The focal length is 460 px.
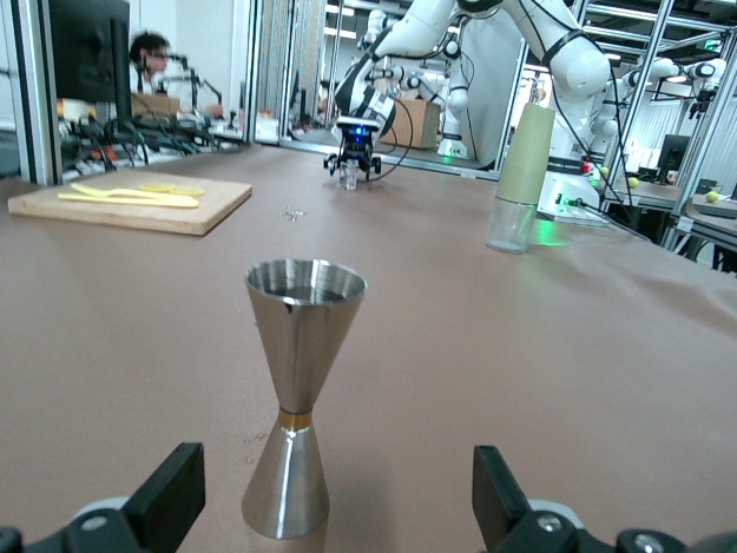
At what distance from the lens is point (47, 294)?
1.252 feet

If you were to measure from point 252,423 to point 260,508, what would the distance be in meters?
0.065

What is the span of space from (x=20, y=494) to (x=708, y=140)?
7.236 feet

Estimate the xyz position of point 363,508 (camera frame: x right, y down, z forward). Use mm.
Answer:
(-2, 112, 217)

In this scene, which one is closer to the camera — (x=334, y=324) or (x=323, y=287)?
(x=334, y=324)

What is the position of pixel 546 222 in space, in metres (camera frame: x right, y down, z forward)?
(0.439, -0.134, 1.126)

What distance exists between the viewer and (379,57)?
1.198 metres

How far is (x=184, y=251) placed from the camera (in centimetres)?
53.0

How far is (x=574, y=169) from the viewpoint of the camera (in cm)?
113.7

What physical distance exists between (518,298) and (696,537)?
1.083 ft

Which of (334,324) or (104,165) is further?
(104,165)

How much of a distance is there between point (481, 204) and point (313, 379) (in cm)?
112.4

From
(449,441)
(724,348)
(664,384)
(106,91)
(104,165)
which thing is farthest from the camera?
(106,91)

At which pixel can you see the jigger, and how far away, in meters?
(301,395), 0.182 meters

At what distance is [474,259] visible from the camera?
684mm

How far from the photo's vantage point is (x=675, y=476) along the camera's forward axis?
27.2cm

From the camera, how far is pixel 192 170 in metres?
1.087

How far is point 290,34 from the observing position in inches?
91.49
